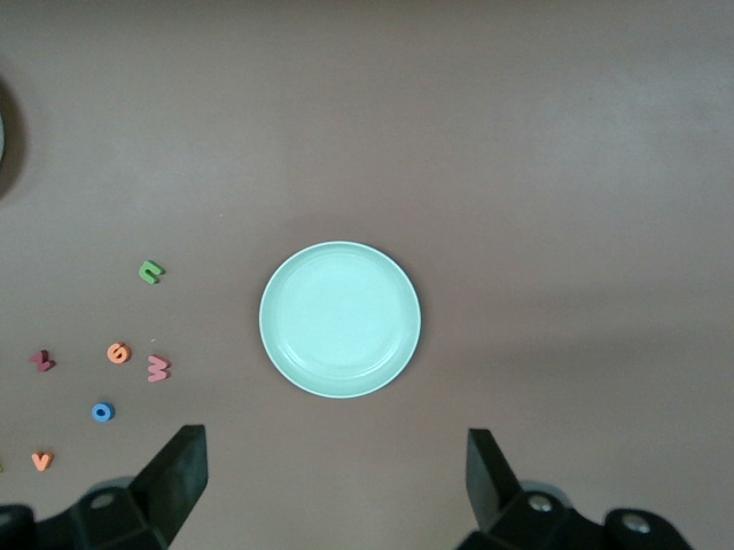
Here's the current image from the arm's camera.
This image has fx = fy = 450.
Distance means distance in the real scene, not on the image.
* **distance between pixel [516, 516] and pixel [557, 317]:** 0.511m
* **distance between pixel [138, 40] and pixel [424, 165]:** 0.376m
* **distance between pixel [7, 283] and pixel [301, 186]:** 0.409m
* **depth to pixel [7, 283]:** 0.576m
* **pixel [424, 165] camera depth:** 0.543m
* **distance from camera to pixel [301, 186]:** 0.549m
